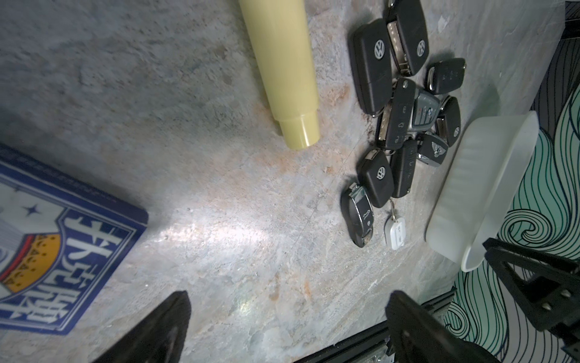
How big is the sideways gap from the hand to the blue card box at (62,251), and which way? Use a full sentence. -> Compared with the fingertips, the blue card box sits off to the side by 0.093 m to the left.
